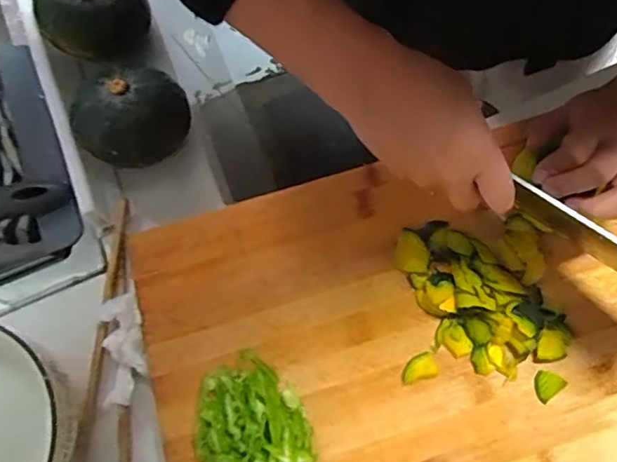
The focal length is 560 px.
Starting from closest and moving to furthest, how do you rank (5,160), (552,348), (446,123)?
(446,123) < (552,348) < (5,160)

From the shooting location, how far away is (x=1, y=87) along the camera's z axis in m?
0.56

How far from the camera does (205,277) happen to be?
0.47 metres

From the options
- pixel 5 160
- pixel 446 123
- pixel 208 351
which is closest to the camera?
pixel 446 123

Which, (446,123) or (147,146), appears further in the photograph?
(147,146)

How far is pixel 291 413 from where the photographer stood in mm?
432

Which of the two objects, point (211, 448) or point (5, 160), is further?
point (5, 160)

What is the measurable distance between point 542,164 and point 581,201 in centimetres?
3.7

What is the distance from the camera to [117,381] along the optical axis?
1.543 ft

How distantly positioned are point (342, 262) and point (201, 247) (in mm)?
110

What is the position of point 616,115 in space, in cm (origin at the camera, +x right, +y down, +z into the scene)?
(21.8, -8.1, 36.1)

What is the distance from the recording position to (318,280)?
1.464 feet

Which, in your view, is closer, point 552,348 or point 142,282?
point 552,348

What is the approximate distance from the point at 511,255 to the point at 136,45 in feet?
1.16

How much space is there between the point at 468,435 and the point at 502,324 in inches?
3.31

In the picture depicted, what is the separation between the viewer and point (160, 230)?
0.48m

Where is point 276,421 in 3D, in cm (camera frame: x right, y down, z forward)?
(-1.7, 13.0, 42.6)

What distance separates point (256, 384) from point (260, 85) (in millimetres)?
948

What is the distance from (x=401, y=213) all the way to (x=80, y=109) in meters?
0.25

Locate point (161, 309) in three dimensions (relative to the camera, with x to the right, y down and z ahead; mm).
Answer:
(-107, 56, 470)

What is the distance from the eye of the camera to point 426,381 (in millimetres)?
425

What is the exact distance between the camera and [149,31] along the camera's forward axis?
503 mm

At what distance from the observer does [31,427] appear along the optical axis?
0.47 meters
